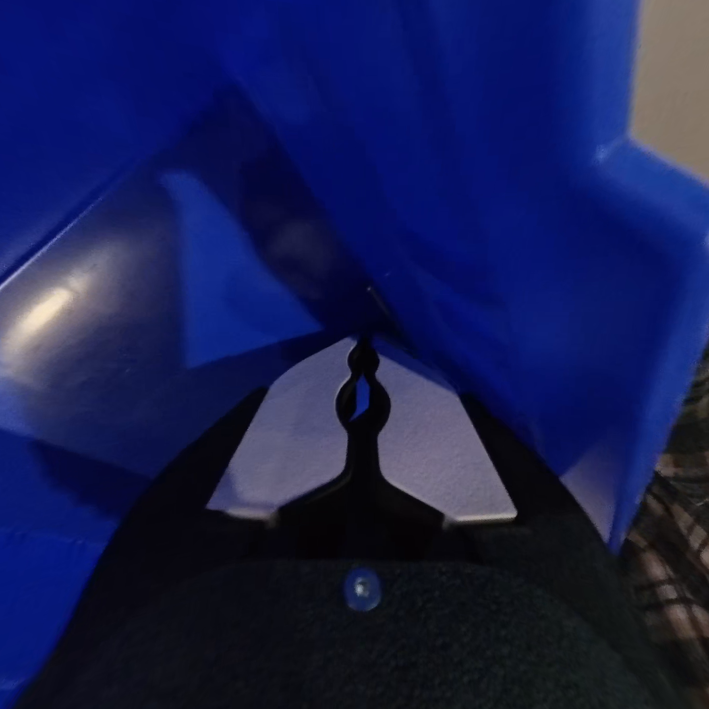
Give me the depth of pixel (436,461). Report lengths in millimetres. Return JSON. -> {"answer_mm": 73}
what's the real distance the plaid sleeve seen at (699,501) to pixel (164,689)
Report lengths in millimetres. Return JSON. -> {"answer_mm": 343}
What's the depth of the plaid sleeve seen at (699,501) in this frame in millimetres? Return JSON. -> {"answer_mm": 227}
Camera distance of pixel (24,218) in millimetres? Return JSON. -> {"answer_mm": 88}
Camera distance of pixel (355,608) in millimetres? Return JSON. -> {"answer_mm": 46}
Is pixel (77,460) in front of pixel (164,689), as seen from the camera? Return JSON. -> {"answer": false}
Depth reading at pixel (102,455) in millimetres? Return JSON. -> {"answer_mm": 136}
